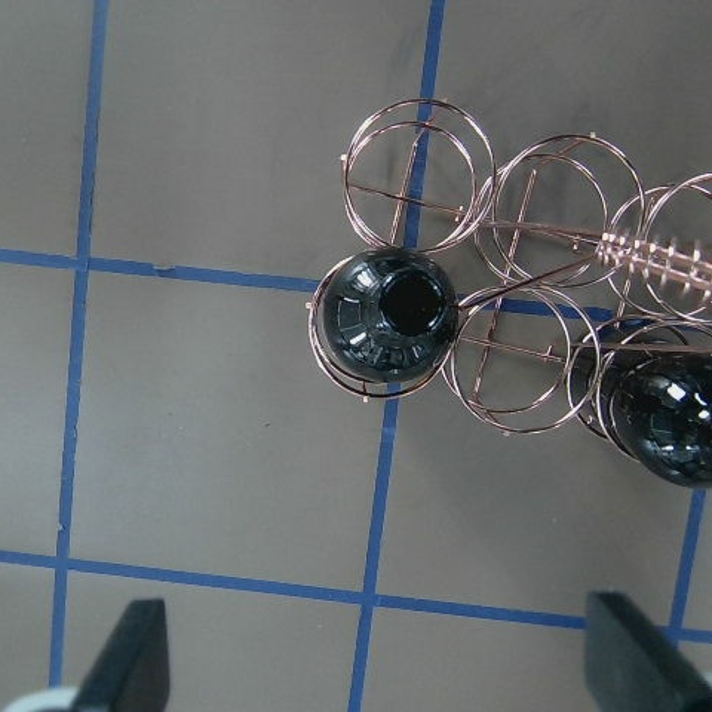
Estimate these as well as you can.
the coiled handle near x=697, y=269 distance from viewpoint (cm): 18.7
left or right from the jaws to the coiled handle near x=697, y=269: right
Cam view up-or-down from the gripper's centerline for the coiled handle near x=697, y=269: up
